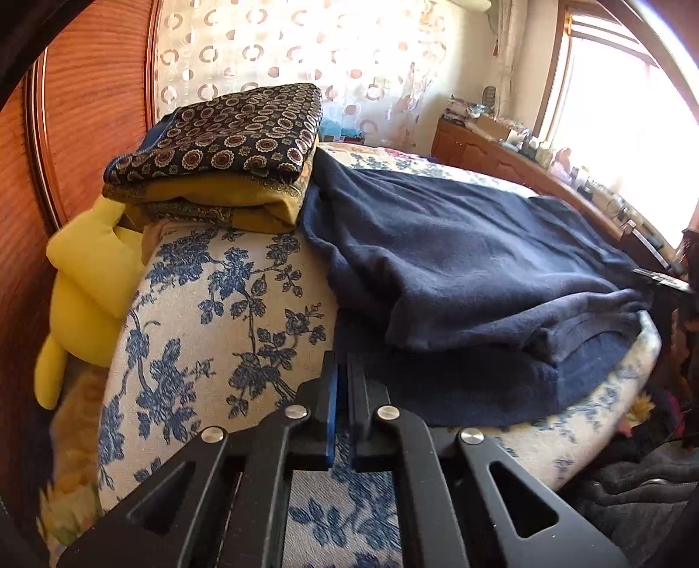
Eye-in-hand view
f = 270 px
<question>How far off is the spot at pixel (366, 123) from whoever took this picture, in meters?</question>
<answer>1.750 m</answer>
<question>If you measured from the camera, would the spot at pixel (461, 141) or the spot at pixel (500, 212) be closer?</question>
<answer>The spot at pixel (500, 212)</answer>
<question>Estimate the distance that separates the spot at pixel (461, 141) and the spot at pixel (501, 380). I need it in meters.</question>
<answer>2.104 m</answer>
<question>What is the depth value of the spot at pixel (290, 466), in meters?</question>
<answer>0.062 m</answer>
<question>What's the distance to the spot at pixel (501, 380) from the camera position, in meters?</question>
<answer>0.124 m</answer>
